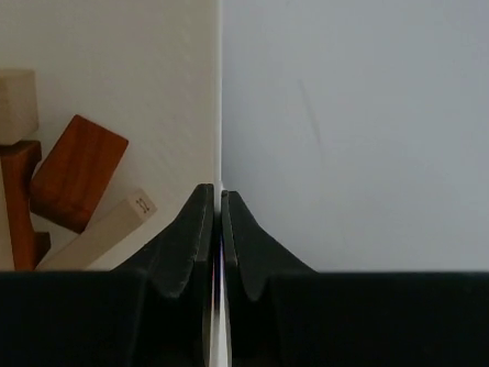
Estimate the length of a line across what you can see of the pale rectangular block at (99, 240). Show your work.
Actual size: about 1.6 cm
Opposite edges: (88, 226), (107, 250)
Size in the image = sqrt((107 - 88)^2 + (250 - 226)^2) = 31 px
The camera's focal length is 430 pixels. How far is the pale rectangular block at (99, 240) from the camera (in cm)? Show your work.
Depth = focal length * actual size / size in the image = 430 * 1.6 / 31 = 22.2 cm
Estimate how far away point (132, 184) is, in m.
0.22
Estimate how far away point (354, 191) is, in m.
0.72
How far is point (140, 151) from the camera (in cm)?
21.9
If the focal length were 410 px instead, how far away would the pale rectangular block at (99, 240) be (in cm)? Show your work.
Depth = focal length * actual size / size in the image = 410 * 1.6 / 31 = 21.2 cm
